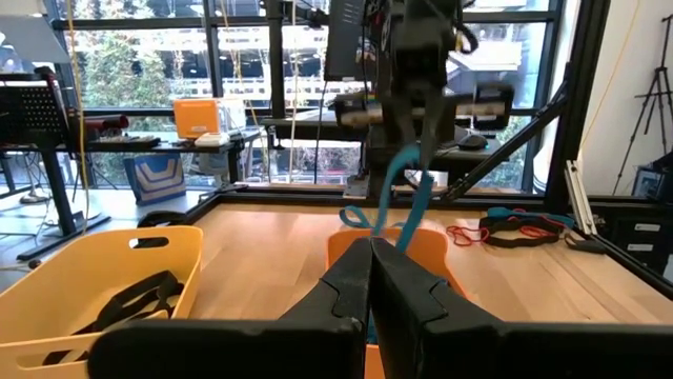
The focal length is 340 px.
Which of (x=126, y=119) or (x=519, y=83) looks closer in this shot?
(x=126, y=119)

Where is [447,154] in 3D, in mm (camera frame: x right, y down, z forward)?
(303, -108, 957)

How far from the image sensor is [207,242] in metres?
0.561

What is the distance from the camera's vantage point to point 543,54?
3.151 metres

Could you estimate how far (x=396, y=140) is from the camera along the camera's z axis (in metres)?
0.379

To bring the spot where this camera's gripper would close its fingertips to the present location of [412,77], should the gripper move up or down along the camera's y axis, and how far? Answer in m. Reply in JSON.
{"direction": "up", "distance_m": 0.140}

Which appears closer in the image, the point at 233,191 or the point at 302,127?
the point at 233,191

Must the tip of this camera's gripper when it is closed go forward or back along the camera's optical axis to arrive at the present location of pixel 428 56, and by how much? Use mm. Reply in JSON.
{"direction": "forward", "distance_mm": 226}

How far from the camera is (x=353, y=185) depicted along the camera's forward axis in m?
0.798

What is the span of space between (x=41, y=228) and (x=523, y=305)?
3.193 meters

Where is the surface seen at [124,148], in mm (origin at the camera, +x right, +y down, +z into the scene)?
(-1261, -257, 1978)

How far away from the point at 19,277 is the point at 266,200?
206.7 centimetres

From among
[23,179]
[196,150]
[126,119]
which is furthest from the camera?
[23,179]

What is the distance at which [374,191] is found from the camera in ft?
2.455

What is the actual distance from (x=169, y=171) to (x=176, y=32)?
130.6 centimetres

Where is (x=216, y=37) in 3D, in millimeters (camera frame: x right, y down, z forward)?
(-1170, -1468, 3196)

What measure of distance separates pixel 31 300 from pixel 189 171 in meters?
3.201

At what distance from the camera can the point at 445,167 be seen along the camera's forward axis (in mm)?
960

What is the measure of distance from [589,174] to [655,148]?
1.817ft

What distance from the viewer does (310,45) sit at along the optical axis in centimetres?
302.3

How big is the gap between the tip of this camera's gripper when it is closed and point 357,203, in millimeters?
613

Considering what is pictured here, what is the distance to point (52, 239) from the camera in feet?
7.619

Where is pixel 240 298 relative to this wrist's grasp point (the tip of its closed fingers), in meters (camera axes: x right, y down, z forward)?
(-0.131, 0.110, 0.304)

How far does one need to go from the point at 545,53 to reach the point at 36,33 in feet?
14.056

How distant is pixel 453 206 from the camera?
0.706m

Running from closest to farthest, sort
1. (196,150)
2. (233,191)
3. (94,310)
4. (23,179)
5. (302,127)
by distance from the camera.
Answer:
(94,310) → (233,191) → (302,127) → (196,150) → (23,179)
